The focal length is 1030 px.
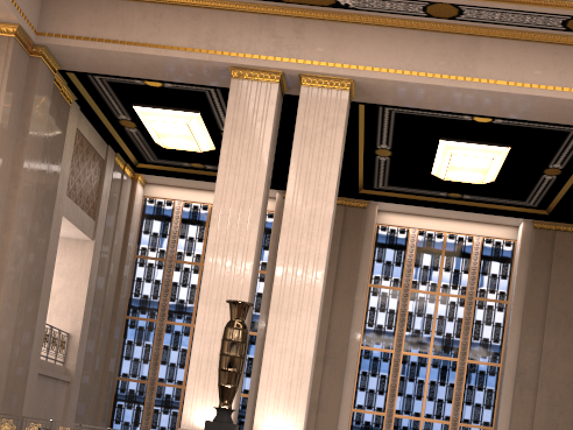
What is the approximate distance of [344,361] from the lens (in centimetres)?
2091

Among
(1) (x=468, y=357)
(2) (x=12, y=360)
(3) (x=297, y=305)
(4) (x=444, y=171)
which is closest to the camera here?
(3) (x=297, y=305)

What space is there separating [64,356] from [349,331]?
5.82 meters

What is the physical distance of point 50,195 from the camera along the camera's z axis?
16988 millimetres

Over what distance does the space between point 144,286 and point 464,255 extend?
686cm

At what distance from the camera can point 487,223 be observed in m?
22.0

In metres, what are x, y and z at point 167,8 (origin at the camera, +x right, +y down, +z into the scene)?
(-1.73, -2.93, 15.44)

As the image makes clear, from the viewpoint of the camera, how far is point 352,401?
21.4 metres

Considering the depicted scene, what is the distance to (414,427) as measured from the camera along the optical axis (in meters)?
21.1

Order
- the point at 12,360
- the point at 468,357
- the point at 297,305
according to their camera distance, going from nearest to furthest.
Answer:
1. the point at 297,305
2. the point at 12,360
3. the point at 468,357

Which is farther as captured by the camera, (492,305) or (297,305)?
(492,305)

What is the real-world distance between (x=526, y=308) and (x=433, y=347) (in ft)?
6.83

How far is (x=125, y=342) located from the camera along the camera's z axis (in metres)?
22.0

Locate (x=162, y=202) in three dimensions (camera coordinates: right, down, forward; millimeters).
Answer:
(-2700, -258, 22619)

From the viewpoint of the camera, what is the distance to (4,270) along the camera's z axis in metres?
14.9

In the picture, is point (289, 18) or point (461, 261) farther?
point (461, 261)

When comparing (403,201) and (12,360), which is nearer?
(12,360)

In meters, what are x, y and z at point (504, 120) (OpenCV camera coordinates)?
(3.39, -1.43, 16.36)

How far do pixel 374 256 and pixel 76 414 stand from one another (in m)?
7.08

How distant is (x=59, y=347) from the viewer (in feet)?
62.3

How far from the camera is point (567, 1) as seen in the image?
14.1 m

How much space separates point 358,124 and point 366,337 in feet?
19.8

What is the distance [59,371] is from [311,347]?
6.58 metres
